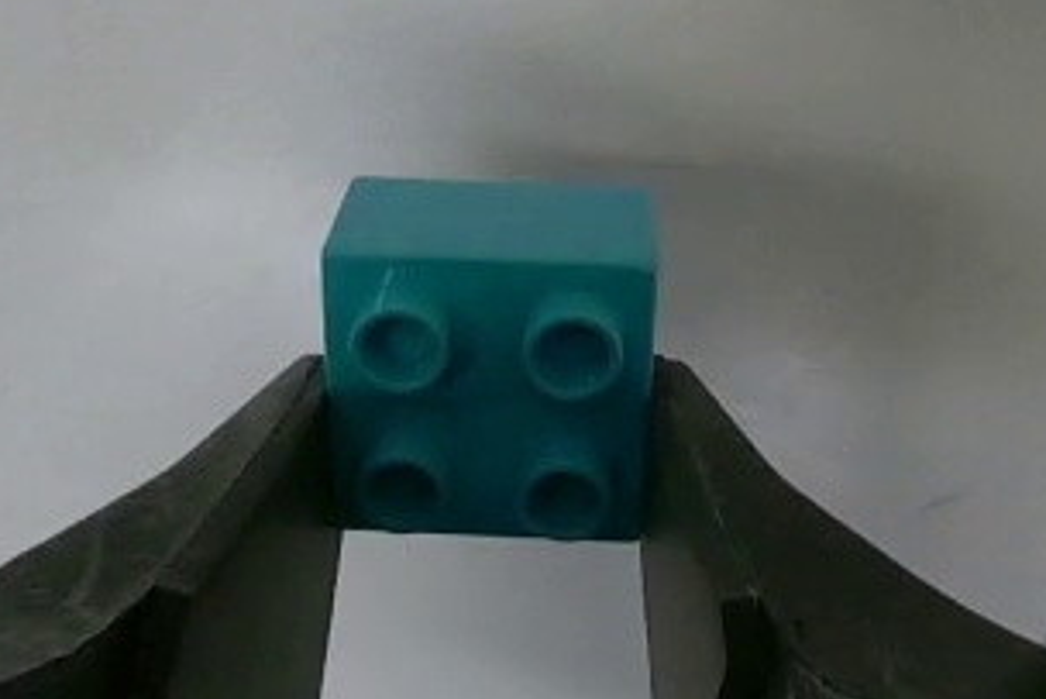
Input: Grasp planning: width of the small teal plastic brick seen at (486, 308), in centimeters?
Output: 3
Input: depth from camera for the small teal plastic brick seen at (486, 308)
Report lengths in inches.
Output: 5
